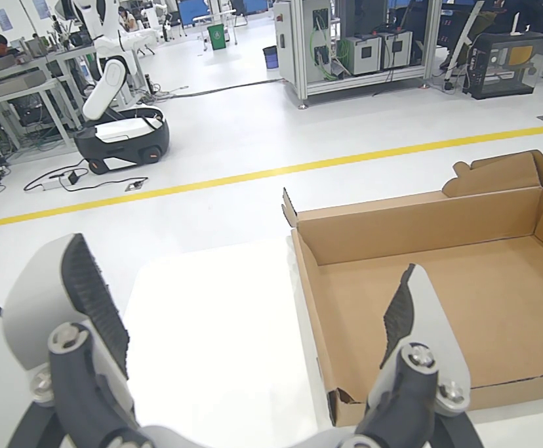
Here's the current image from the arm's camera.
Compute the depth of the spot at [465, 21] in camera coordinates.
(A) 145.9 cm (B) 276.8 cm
(B) 276.8 cm
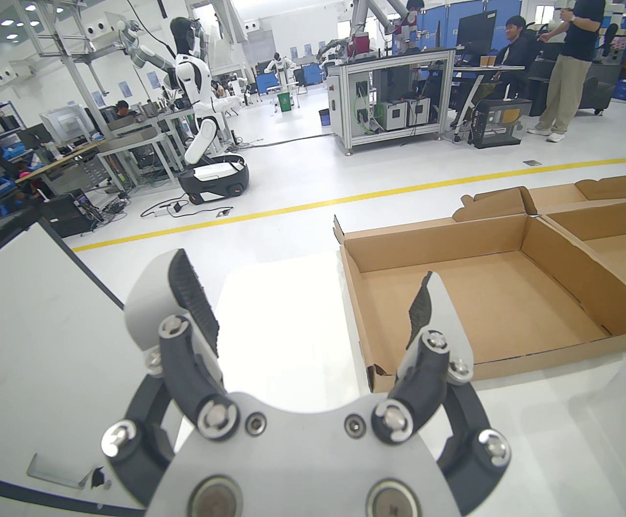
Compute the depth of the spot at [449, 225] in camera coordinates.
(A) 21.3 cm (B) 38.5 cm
(B) 38.5 cm
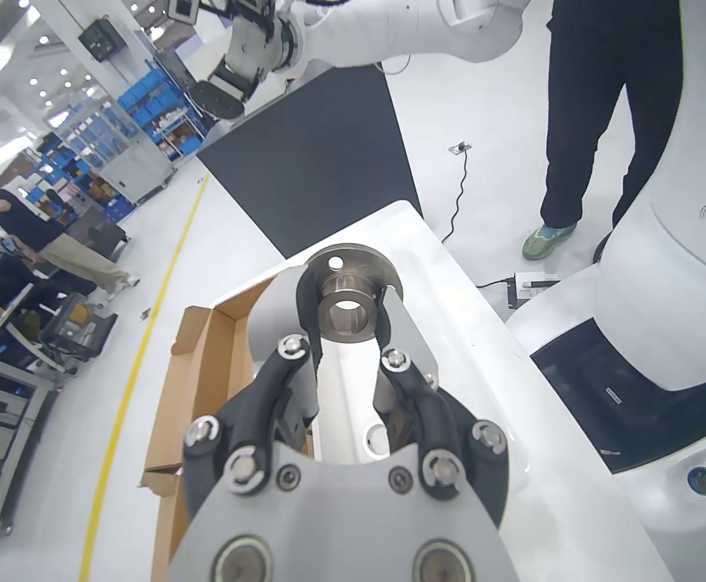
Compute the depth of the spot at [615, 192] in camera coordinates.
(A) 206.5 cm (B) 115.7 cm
(B) 115.7 cm
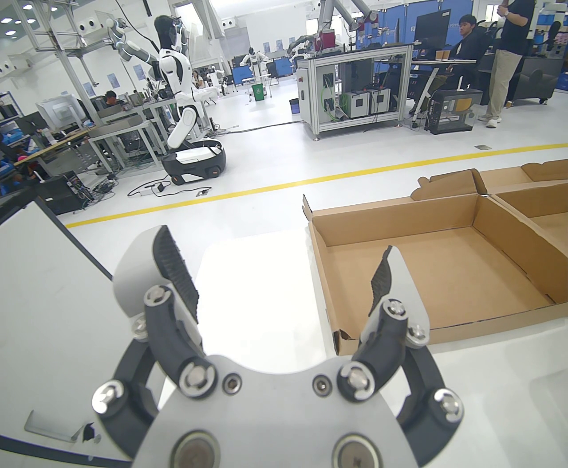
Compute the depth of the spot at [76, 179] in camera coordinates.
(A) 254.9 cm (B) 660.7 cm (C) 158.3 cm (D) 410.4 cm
(A) 254.9 cm
